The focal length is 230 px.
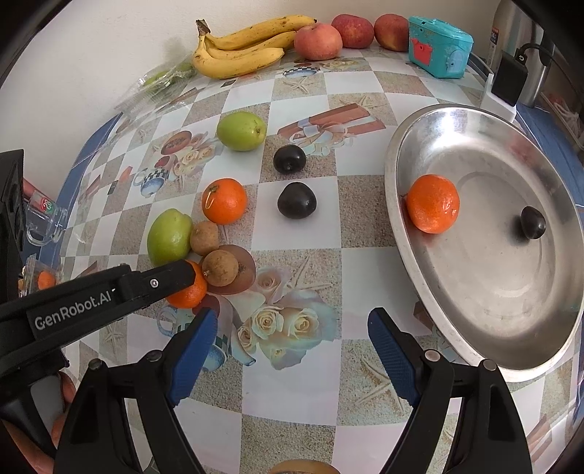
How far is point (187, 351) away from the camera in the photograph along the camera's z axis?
7.7 centimetres

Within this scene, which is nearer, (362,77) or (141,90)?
(362,77)

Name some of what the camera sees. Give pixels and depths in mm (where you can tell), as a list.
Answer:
- turquoise box (438, 47)
- orange (433, 209): 114 mm
- metal dish (475, 263): 123 mm
- dark plums (296, 201): 152 mm

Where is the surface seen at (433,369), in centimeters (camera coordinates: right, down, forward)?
(5.2, 4.3, 6.1)

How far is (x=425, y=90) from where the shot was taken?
184mm

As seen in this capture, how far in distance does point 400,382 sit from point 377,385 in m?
0.058

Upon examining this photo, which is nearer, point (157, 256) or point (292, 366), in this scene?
point (292, 366)

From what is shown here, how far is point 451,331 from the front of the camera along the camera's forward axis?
3.49 inches

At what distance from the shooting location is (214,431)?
12.3 cm

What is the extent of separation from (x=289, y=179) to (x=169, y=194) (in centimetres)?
13.4

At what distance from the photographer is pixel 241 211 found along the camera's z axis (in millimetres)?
164

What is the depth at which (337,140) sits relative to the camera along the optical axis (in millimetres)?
182

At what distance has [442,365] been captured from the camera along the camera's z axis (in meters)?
0.062

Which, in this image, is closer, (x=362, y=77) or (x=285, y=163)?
(x=285, y=163)

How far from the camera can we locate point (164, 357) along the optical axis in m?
0.069

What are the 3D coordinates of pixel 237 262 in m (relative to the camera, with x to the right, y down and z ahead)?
(-0.037, 0.008, 0.152)

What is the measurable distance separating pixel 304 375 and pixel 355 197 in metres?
0.132

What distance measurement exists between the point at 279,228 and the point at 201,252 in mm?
62
